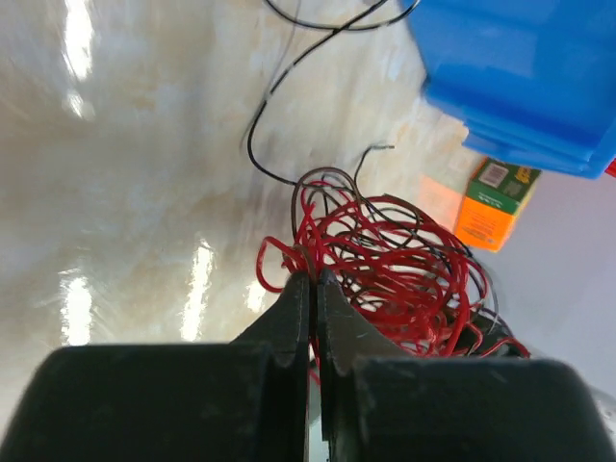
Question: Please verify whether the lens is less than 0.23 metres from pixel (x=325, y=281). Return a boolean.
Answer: True

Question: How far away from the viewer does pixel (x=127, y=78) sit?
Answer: 0.099 metres

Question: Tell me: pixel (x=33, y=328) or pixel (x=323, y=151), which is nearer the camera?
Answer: Pixel (x=33, y=328)

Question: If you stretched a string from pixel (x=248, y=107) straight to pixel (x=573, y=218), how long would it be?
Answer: 0.745 metres

